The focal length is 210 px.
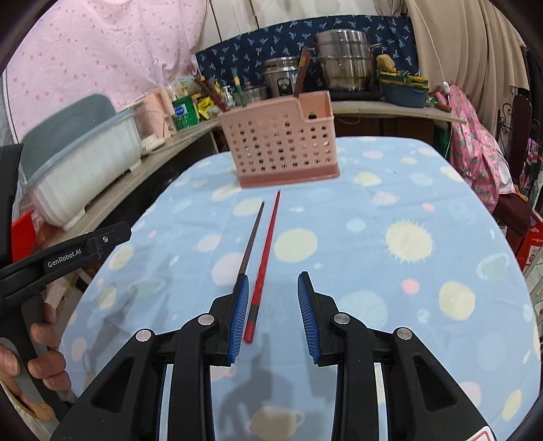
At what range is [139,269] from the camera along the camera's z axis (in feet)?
0.915

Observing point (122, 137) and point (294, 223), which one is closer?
point (294, 223)

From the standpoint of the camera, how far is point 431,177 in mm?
289

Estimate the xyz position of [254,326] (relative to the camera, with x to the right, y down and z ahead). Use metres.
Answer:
(-0.017, 0.091, 0.180)

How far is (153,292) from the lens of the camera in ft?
0.781

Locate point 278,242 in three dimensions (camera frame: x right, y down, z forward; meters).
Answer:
(0.007, 0.017, 0.260)

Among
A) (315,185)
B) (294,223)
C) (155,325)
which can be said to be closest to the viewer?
(155,325)

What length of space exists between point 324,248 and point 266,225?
9.0 centimetres

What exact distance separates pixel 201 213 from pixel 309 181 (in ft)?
0.642

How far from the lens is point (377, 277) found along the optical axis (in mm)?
189

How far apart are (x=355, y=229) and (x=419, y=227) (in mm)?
86

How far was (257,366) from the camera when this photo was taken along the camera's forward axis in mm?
151

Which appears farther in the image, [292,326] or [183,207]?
[183,207]

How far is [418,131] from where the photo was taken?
690mm

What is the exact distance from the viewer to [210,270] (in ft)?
0.815

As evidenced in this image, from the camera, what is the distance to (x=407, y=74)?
0.530 m

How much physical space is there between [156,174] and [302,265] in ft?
2.530
